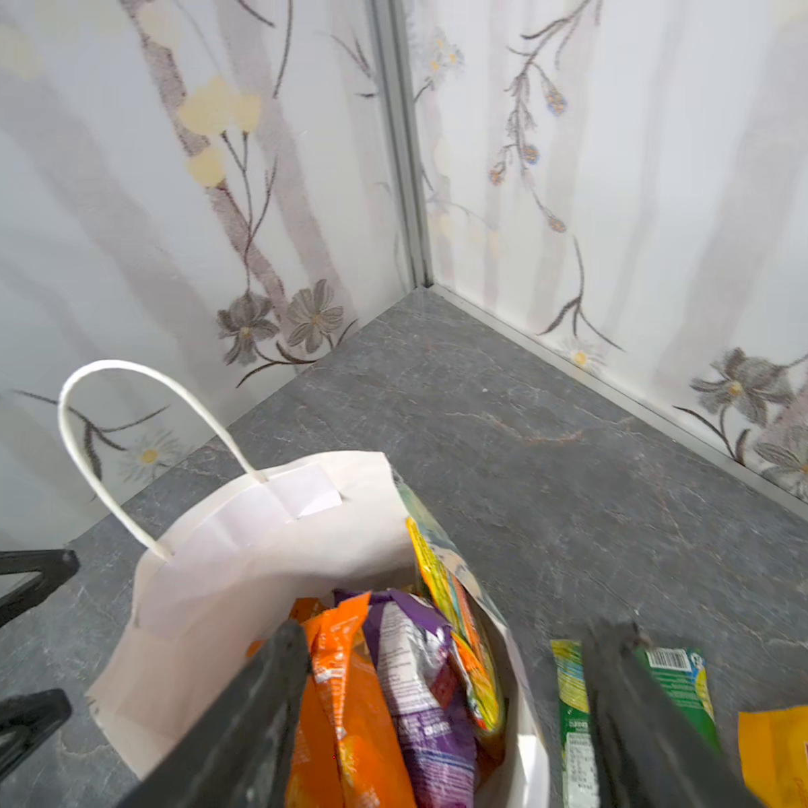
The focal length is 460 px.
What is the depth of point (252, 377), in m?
0.68
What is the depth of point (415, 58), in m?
0.57
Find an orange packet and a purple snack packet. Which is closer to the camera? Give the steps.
Orange packet: at (376, 778), depth ~ 22.9 cm
Purple snack packet: at (407, 629), depth ~ 28.1 cm
Comparison: 22.9 < 28.1
Answer: orange packet
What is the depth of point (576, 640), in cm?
43.6
